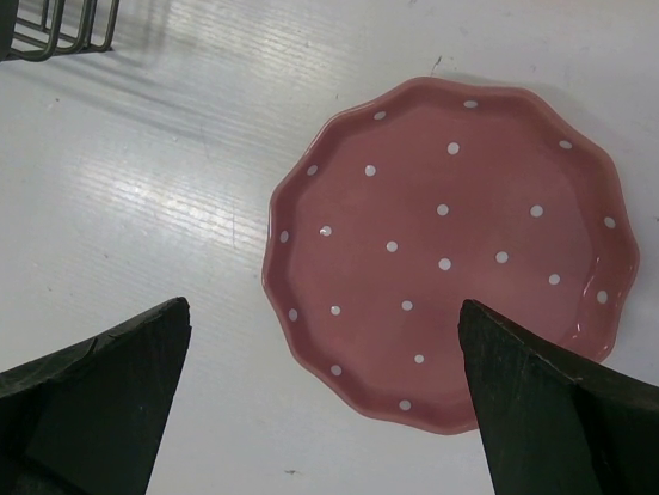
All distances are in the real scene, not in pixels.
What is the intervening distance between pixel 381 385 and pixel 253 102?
186 mm

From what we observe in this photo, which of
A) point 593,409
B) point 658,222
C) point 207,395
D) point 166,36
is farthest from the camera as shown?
point 207,395

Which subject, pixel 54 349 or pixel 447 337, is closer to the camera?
pixel 447 337

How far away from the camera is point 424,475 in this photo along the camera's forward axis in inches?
12.11

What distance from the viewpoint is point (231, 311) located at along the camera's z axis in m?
0.31

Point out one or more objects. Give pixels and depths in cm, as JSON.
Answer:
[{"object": "pink plate", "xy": [449, 242], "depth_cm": 26.2}, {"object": "rack", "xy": [31, 14], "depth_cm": 28.5}]

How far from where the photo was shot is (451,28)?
0.24 m

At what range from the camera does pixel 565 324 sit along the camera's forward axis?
0.845 feet

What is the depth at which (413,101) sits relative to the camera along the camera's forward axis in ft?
0.79

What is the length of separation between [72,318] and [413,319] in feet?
0.78

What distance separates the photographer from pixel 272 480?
332 mm

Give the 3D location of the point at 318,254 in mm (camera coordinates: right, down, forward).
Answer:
(-7, 4, 277)

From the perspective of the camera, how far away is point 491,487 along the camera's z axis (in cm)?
30.0

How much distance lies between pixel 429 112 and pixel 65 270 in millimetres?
263

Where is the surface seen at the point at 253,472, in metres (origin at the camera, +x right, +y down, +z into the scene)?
(-0.054, 0.161, 0.334)

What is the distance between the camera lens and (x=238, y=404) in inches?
12.71

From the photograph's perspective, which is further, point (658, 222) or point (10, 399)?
point (658, 222)

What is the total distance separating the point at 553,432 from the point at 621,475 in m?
0.02
